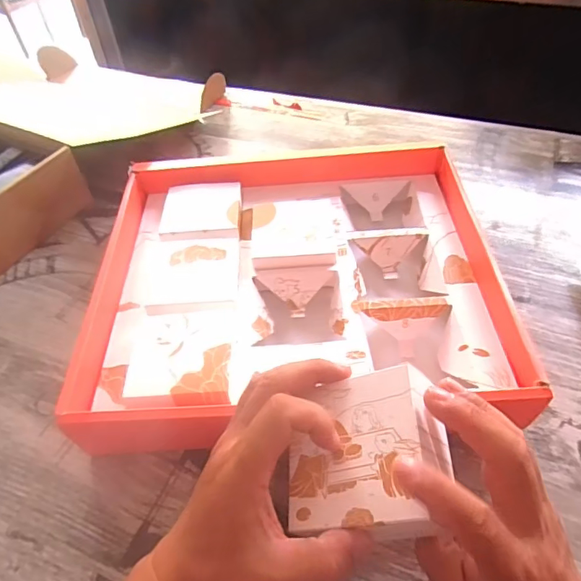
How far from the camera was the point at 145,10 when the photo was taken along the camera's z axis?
213.1 cm

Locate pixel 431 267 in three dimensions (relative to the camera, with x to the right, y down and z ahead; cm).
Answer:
(14.2, -2.3, 48.9)

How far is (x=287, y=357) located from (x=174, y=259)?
0.160 metres

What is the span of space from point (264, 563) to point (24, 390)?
32.6 cm

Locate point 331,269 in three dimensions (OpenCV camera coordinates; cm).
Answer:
(4.2, -2.1, 49.1)

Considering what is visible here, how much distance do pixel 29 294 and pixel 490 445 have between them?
506 mm

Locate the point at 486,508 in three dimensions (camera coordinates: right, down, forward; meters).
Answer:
(0.094, 0.105, 0.233)

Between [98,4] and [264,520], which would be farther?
[98,4]

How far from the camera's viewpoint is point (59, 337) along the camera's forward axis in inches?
19.79

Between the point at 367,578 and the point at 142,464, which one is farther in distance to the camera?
the point at 142,464

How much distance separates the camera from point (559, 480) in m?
0.377

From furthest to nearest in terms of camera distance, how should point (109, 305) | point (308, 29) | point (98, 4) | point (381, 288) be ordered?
point (308, 29)
point (98, 4)
point (381, 288)
point (109, 305)

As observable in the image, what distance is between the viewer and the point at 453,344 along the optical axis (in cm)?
42.9

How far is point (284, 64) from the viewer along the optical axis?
2223 millimetres

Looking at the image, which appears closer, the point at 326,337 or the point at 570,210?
the point at 326,337

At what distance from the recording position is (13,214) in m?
0.570

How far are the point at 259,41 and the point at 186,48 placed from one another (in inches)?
13.19

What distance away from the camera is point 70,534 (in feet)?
1.234

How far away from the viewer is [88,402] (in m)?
0.399

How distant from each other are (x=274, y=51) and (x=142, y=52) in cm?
60.7

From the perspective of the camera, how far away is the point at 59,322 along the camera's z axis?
518 millimetres

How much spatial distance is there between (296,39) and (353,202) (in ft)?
5.768

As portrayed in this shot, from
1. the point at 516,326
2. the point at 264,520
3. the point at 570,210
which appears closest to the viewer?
the point at 264,520
